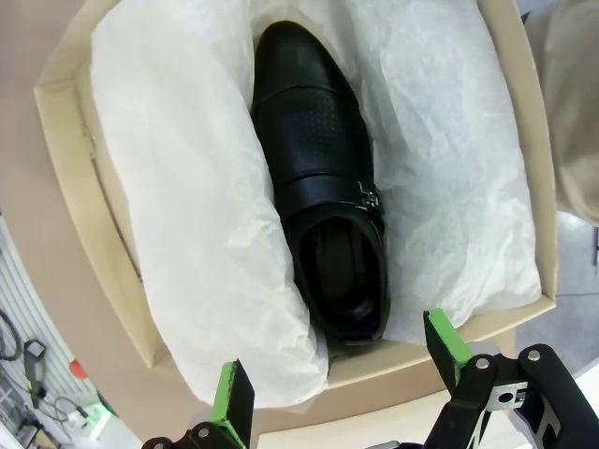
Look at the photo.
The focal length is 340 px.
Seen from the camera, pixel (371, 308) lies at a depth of 23 centimeters.
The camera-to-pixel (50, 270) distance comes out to 36 centimeters.
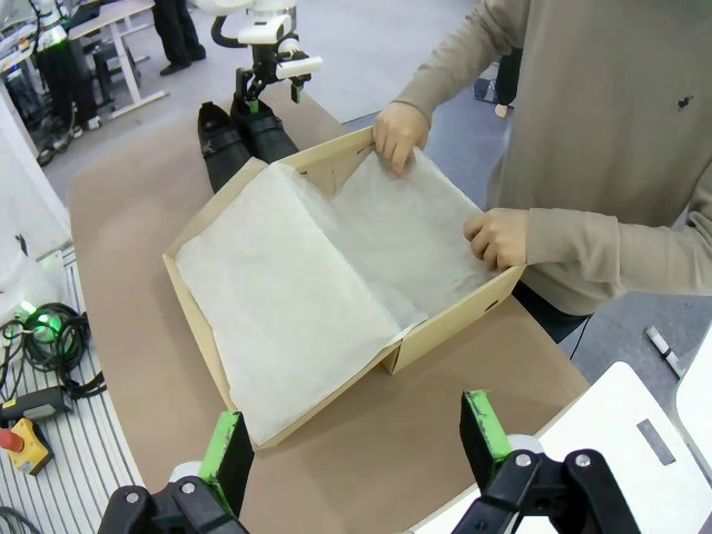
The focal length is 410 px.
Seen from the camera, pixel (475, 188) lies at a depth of 177 centimeters.
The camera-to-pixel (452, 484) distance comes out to 44 centimeters.
